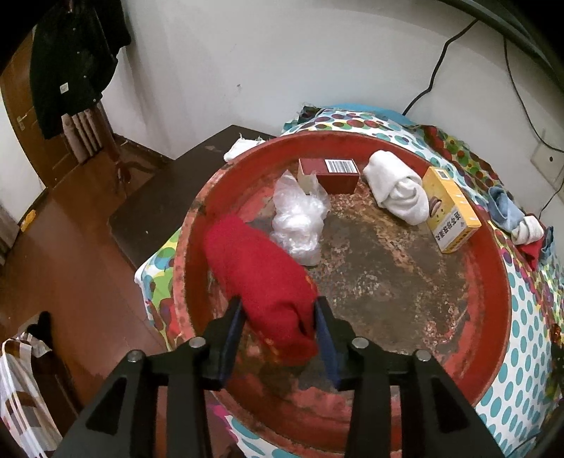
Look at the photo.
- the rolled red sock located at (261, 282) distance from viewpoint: 11.3 centimetres
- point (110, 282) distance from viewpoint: 83.6 centimetres
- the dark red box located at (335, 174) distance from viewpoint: 20.8 centimetres
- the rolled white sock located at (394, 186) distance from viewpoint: 19.2 centimetres
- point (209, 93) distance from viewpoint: 58.8 centimetres
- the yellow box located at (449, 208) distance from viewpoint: 16.9 centimetres
